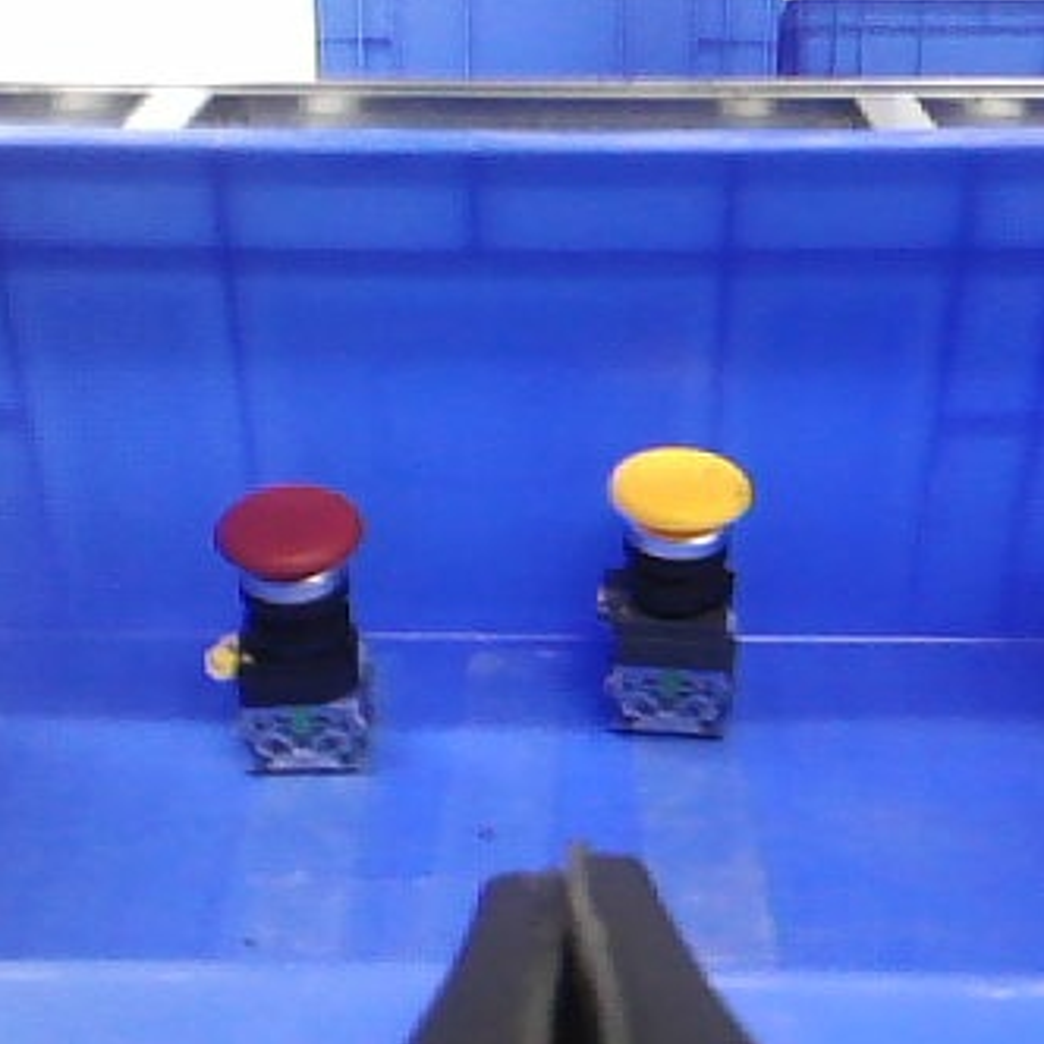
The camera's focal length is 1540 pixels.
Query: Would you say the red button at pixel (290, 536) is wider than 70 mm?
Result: No
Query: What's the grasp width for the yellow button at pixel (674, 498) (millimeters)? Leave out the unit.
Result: 37
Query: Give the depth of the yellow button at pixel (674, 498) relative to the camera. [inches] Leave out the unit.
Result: 15.8
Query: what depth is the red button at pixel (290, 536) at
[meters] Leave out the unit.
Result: 0.391
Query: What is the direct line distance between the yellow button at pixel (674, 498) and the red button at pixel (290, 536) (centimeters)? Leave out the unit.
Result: 9.9
